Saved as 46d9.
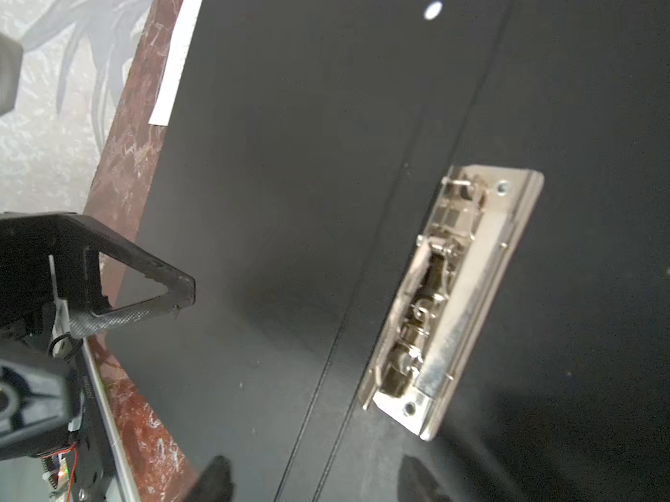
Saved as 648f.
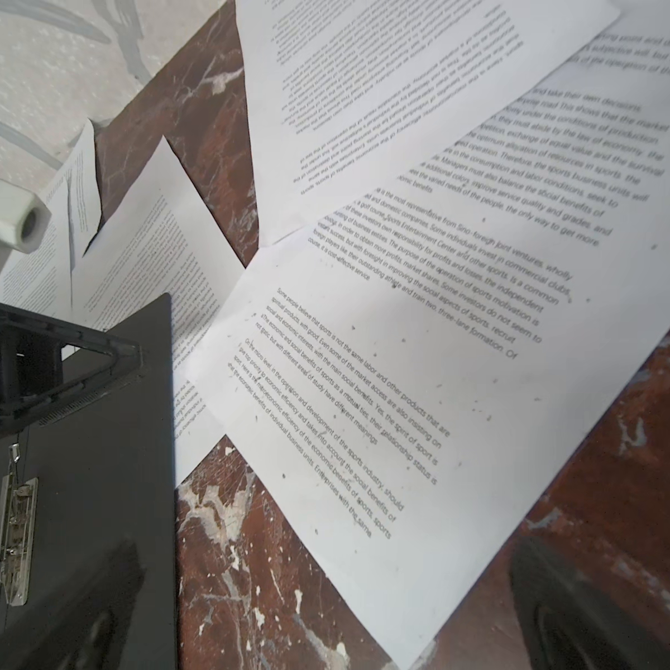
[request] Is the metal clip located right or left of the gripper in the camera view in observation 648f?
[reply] left
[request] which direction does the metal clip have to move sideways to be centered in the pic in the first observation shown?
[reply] left
